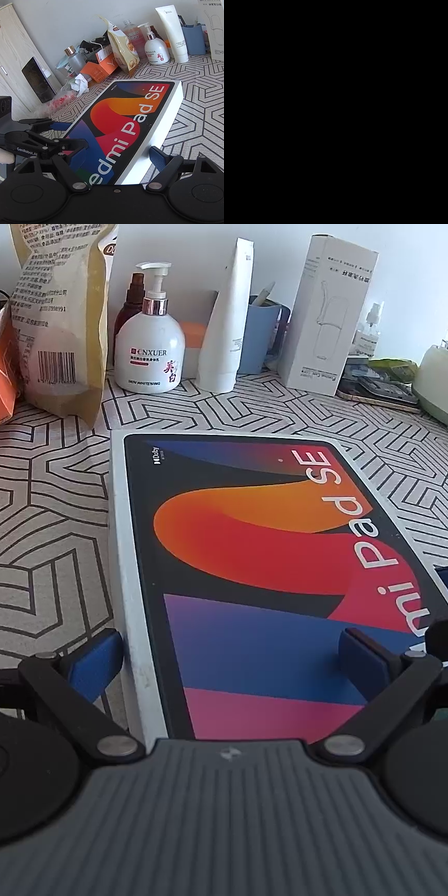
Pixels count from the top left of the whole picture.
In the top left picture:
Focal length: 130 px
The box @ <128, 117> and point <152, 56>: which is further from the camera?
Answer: point <152, 56>
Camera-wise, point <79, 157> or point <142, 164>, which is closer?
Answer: point <79, 157>
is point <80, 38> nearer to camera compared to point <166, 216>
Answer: no
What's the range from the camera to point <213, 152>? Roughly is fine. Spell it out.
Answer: thirteen centimetres
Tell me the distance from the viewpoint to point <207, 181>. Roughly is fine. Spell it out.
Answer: five centimetres
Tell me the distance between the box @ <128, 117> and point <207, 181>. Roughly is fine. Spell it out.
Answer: sixteen centimetres
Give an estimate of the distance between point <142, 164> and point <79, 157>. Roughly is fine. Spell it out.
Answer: eight centimetres
